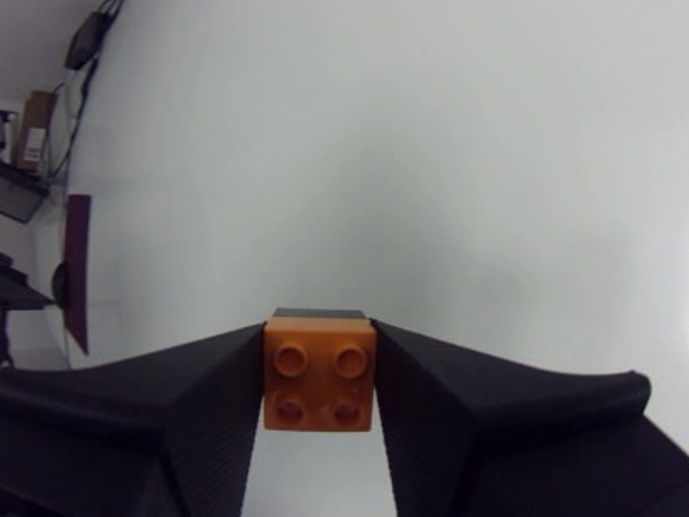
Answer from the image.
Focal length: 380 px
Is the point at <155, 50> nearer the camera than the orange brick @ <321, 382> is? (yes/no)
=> no
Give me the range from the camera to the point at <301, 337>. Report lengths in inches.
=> ~4.0 inches
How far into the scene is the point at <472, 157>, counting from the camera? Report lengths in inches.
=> ~8.6 inches
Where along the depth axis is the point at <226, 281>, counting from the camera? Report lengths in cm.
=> ~35.7 centimeters
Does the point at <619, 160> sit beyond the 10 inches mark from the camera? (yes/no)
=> no
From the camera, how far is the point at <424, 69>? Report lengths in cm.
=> ~23.3 centimeters
